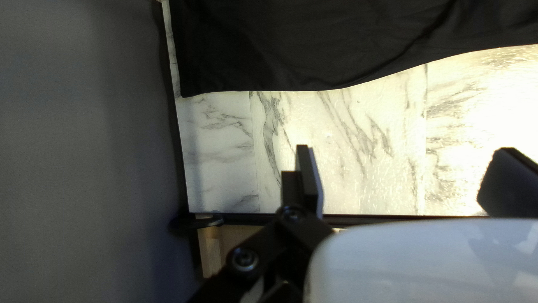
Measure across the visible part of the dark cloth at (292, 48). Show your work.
Real size ≈ 53.4 cm
Endpoints: (176, 48), (490, 48)
Size in pixels = 490 - 176 = 314 px
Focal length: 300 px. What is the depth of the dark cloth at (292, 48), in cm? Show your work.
Depth = focal length · real size / size in pixels = 300 · 53.4 / 314 = 51.0 cm
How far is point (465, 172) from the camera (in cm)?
51.3
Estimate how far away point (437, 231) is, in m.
0.07
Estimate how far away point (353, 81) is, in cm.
52.2
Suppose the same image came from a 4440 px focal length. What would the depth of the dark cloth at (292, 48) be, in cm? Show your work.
Depth = focal length · real size / size in pixels = 4440 · 53.4 / 314 = 755.1 cm
